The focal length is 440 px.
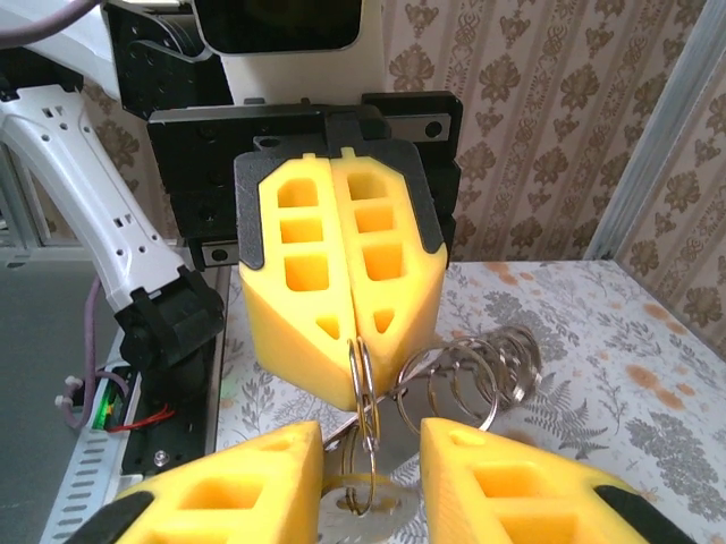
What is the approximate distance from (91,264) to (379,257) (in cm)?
67.8

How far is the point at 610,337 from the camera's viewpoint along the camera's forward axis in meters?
0.658

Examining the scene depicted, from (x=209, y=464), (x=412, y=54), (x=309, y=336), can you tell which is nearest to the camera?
(x=209, y=464)

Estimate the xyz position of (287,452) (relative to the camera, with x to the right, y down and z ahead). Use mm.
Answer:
(-13, 31, 76)

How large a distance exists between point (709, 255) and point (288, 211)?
827 mm

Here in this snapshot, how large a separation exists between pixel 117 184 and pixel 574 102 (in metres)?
0.681

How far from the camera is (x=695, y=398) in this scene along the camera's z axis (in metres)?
0.573

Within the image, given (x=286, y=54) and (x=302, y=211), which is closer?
(x=302, y=211)

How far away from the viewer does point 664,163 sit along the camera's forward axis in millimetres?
780

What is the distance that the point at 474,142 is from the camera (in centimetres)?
73.8

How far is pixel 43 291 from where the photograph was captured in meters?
0.592

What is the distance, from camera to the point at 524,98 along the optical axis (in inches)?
27.57

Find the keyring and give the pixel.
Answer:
[361, 365]

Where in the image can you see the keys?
(354,508)

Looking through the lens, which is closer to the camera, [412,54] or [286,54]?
[286,54]

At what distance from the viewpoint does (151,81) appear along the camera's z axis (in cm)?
22.1

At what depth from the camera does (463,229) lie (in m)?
0.831

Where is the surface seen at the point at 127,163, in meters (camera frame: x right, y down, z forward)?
(-0.350, -0.158, 0.644)

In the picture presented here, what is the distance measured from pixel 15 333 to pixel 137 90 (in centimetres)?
45.8
